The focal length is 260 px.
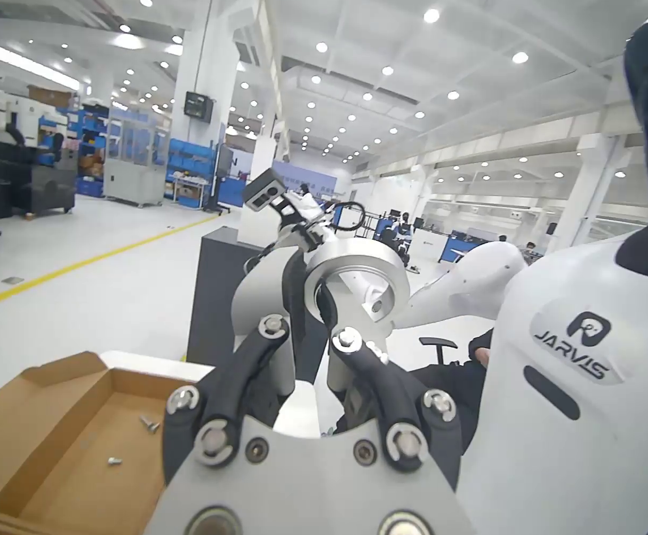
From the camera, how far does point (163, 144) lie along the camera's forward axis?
16.895 feet

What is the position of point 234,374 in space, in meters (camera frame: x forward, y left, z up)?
(0.071, 0.026, -0.031)

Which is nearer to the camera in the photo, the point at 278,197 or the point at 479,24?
the point at 278,197

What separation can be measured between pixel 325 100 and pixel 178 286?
6.727 m

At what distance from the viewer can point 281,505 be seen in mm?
49

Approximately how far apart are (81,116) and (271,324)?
6554mm

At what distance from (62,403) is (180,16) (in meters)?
7.270

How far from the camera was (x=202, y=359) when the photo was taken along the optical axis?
1344mm

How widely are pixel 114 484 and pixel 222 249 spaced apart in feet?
3.069

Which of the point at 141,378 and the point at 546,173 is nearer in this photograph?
the point at 141,378

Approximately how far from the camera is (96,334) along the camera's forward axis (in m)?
1.600

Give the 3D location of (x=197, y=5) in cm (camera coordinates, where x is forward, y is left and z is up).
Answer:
(450.4, 243.7, 508.0)

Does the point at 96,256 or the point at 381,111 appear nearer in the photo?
the point at 96,256

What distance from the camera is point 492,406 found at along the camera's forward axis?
1.156 ft

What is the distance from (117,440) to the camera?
0.440 metres

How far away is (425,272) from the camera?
617.2 centimetres

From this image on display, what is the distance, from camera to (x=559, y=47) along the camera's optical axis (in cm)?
370.9
